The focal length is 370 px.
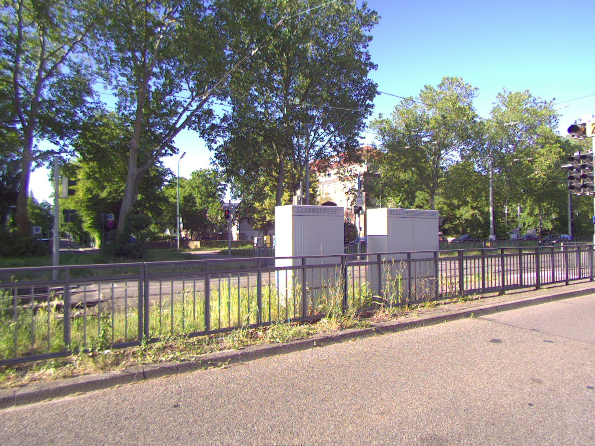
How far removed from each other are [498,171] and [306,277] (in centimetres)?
4708

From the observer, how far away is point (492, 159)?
45635mm

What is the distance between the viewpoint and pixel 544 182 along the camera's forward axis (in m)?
50.3

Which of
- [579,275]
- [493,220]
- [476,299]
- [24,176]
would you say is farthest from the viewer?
[493,220]

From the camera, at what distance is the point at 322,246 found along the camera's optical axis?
18.7 feet

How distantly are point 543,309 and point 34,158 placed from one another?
93.7 ft

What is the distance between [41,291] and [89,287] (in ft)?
3.22

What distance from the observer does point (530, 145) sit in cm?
4485

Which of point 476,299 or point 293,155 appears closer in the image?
point 476,299

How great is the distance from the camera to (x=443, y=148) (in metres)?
40.3

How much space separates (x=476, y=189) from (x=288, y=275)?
53.3 meters

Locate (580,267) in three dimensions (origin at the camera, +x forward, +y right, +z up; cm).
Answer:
(999, 749, -112)

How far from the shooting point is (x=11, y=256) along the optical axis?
18196mm

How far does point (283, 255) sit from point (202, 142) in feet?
61.2

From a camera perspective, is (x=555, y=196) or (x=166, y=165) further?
(x=555, y=196)

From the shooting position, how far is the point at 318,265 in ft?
17.3

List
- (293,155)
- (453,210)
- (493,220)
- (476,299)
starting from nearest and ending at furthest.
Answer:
1. (476,299)
2. (293,155)
3. (493,220)
4. (453,210)

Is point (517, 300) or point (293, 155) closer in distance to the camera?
point (517, 300)

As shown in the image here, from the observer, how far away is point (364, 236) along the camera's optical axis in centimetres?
681

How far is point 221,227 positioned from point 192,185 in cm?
1004

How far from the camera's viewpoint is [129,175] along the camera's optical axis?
1942 cm

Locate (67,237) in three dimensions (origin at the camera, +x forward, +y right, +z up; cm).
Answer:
(2165, -1395, -83)

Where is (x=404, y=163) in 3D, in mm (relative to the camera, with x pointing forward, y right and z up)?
(40431, 11658, 6230)
